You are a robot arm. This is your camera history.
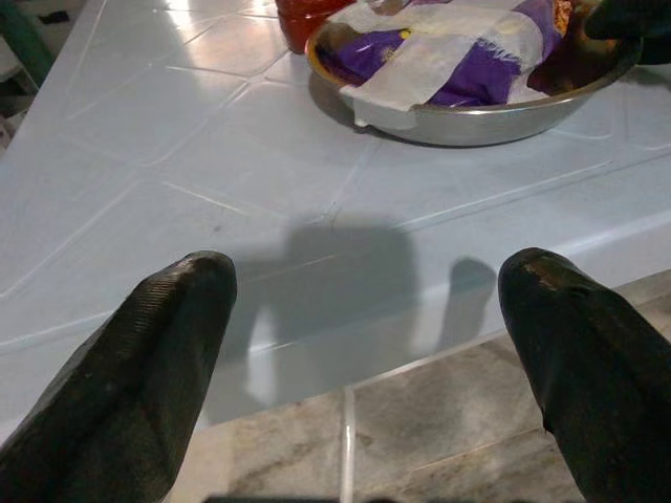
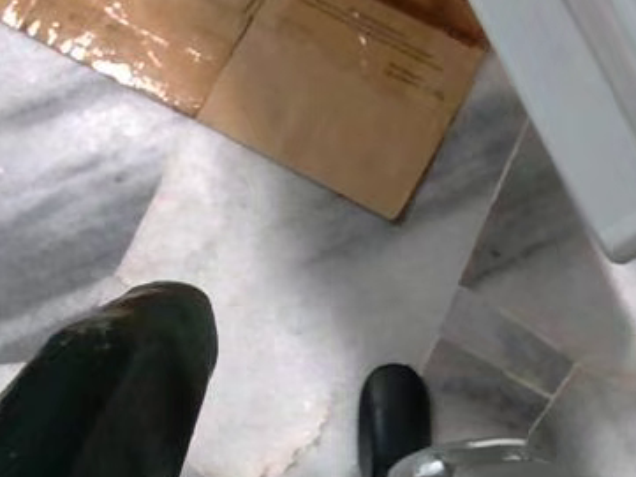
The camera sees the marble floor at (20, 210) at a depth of 728 mm.
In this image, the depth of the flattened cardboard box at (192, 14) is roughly 743 mm.
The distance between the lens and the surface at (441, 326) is 668 mm.
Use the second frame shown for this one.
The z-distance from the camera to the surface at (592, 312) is 654 mm.
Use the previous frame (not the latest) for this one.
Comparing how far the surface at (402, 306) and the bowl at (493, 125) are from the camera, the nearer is the surface at (402, 306).
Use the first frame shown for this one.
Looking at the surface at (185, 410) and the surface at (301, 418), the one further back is the surface at (301, 418).
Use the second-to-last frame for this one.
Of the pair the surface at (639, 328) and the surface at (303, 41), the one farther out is the surface at (303, 41).
